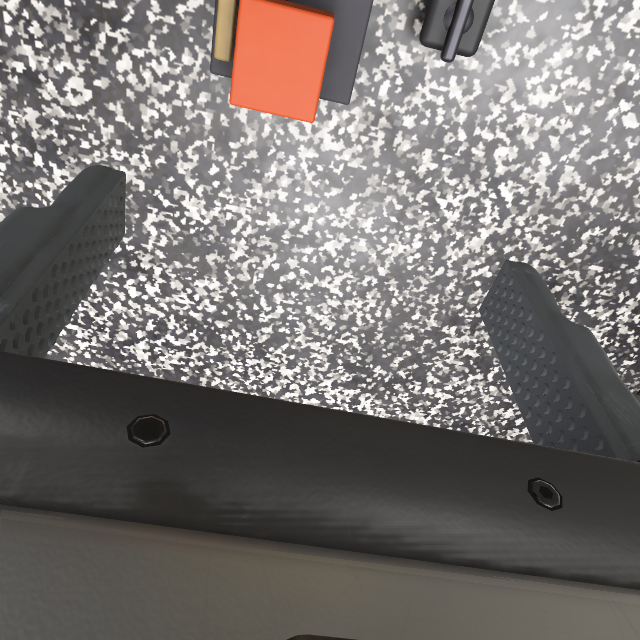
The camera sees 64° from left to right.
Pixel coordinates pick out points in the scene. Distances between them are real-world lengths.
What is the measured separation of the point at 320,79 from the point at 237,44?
48 millimetres

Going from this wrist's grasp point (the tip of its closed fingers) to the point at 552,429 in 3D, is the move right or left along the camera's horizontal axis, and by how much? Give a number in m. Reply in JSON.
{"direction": "right", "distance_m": 0.053}

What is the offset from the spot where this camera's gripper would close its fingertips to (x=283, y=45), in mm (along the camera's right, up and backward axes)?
(-19, 125, -122)

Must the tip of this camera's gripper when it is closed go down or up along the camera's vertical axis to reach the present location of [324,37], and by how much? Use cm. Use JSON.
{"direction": "up", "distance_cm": 12.8}

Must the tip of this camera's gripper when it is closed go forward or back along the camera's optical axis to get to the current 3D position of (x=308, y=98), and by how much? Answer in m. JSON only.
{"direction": "forward", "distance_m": 0.137}

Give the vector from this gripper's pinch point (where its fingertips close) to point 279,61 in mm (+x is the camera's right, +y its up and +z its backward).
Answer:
(-22, 119, -126)

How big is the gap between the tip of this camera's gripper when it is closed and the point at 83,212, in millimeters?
64

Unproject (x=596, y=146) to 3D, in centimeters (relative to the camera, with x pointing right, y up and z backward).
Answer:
(18.7, 11.7, -34.5)

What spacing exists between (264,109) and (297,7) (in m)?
0.054

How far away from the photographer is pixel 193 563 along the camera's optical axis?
0.048 meters

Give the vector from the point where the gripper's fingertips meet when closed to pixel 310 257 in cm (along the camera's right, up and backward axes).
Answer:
(-0.7, 2.7, -24.8)

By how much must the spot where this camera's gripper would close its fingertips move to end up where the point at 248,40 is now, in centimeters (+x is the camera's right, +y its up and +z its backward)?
(-3.8, 12.7, -12.1)

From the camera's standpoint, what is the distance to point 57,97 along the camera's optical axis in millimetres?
335

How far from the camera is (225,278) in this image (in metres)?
0.412

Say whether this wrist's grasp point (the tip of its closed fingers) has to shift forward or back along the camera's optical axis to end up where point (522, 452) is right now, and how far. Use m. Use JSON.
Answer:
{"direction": "back", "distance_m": 0.080}

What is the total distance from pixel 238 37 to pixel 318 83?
48 millimetres

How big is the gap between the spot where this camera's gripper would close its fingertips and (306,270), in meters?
0.256

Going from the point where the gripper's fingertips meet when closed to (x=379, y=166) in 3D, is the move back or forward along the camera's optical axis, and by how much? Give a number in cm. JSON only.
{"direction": "forward", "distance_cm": 20.5}

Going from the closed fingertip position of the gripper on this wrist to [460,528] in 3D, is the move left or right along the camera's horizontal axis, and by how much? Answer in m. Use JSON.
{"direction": "right", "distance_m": 0.017}

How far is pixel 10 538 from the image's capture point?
0.149 feet
